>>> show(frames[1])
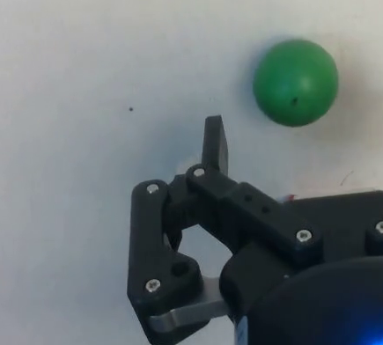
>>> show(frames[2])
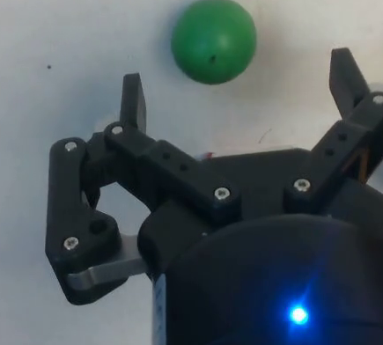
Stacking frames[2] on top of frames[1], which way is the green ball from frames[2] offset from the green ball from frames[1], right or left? left
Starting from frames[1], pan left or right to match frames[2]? right
